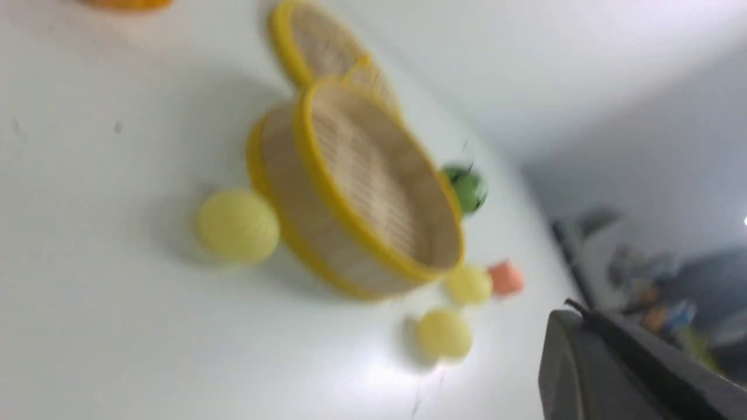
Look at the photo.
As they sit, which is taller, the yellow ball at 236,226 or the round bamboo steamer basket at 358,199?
The round bamboo steamer basket.
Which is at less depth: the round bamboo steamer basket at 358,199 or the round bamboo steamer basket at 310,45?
The round bamboo steamer basket at 358,199.
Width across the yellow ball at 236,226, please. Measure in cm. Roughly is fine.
5 cm.
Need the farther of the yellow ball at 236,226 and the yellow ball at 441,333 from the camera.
The yellow ball at 441,333.
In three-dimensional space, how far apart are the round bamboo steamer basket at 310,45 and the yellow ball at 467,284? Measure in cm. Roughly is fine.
33 cm.
